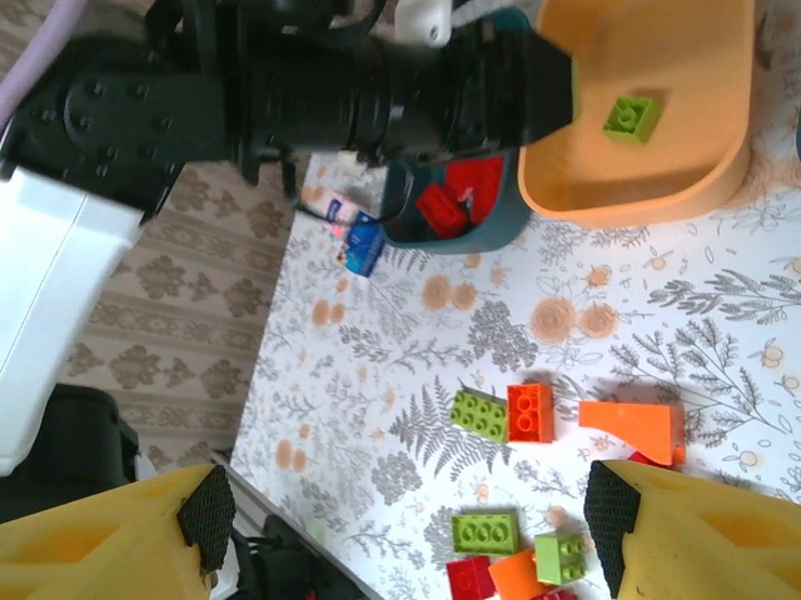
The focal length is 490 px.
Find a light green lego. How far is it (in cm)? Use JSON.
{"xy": [477, 413], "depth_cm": 45.2}
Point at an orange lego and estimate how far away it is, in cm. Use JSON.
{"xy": [530, 400], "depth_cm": 40.5}
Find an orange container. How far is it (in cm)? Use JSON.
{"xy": [680, 53], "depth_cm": 39.8}
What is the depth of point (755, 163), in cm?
34.5
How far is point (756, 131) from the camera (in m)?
0.349
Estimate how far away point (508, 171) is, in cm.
42.3
